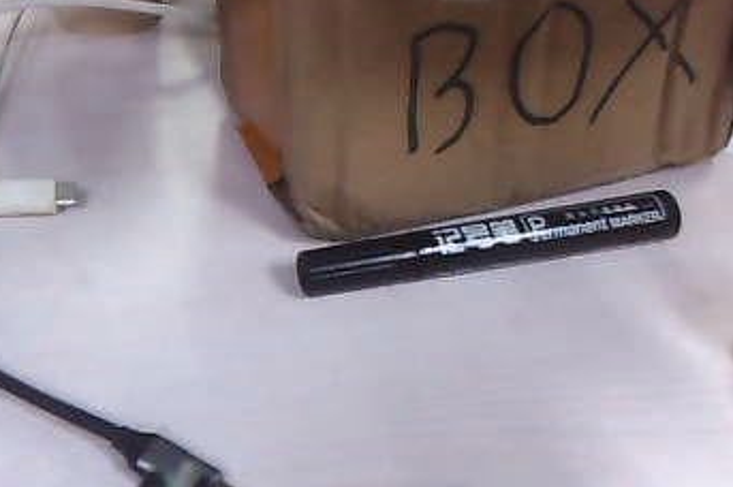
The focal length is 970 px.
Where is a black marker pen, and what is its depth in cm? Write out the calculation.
Pixel: (484, 242)
Endpoints: (297, 273), (679, 210)
Size in pixels = √((679 − 297)² + (273 − 210)²) = 387 px
Physical size ≈ 13.8 cm
Depth = focal length × physical size / size in pixels = 970 × 13.8 / 387 = 34.6 cm
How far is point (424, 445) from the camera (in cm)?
26.8
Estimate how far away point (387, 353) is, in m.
0.29
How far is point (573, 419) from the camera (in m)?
0.28
